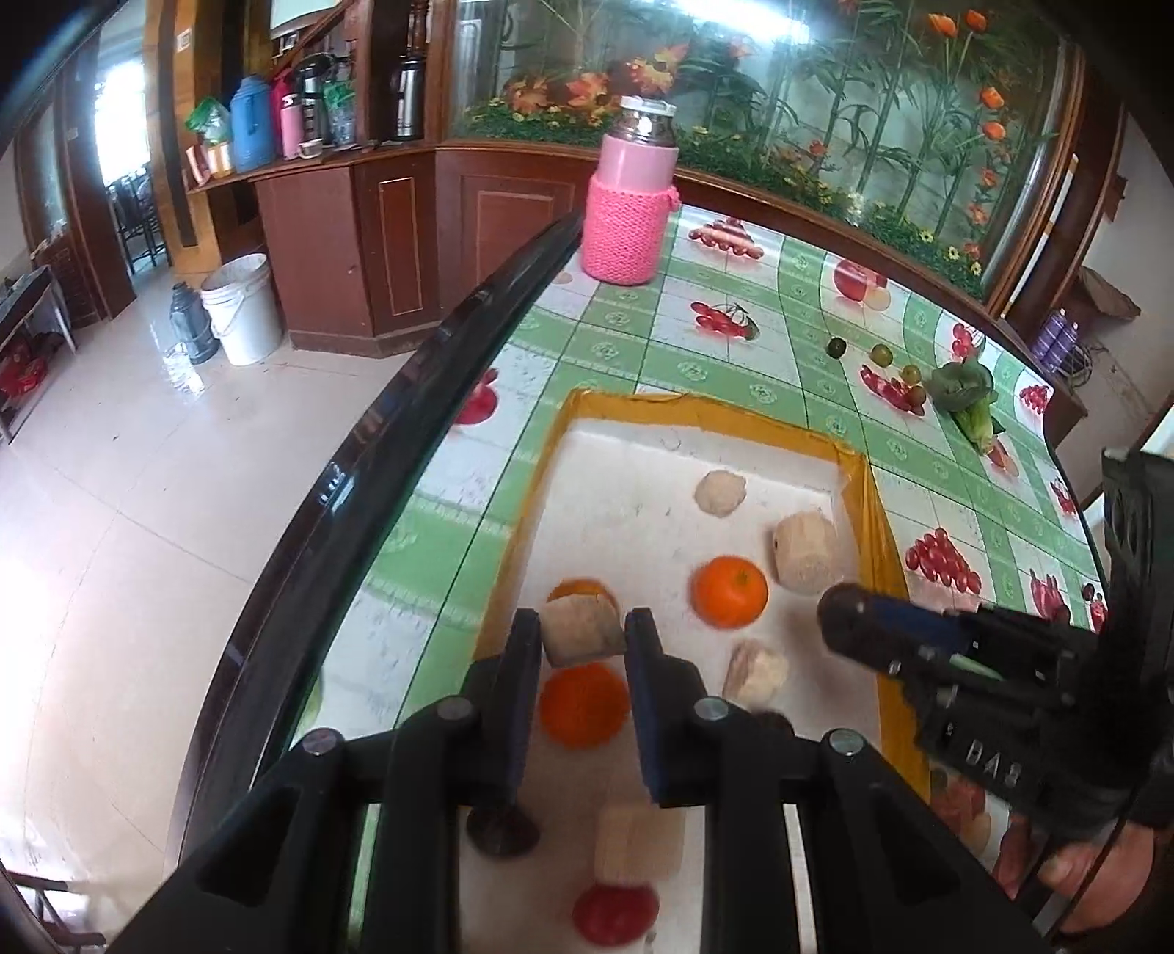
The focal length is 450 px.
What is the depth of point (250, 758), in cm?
13.2
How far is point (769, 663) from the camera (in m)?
0.172
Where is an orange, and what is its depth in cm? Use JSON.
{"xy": [584, 705], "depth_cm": 15.3}
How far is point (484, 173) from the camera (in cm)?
99.6
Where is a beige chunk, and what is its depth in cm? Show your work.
Position in the image: (580, 628)
Edges: (574, 594), (588, 662)
Span in the image = √((588 - 574)² + (662 - 594)²) = 69 px
Actual span ≈ 1.9 cm
Distance from the camera = focal length × actual span / span in the image = 450 × 1.9 / 69 = 12.4 cm
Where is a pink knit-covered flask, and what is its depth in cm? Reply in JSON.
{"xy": [632, 213], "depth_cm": 33.2}
